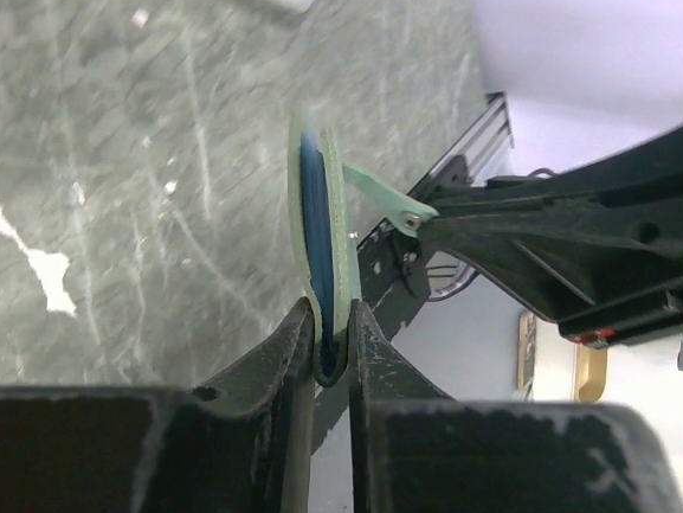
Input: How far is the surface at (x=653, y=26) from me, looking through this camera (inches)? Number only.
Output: 22.0
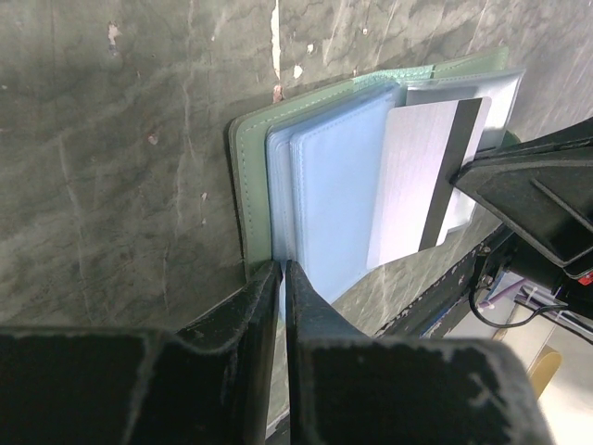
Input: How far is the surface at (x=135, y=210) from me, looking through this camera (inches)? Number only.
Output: 4.1
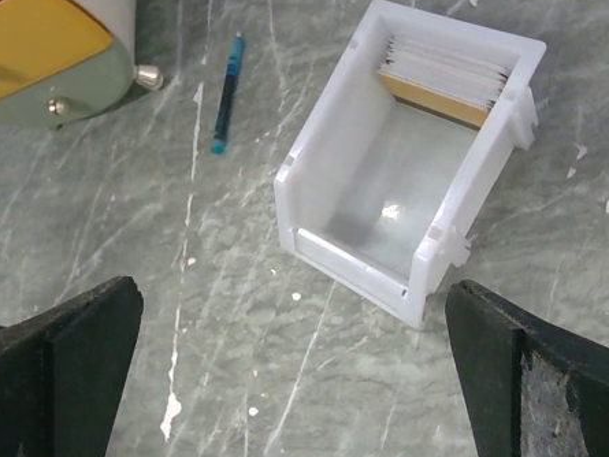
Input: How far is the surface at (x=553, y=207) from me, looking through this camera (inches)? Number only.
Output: 13.7
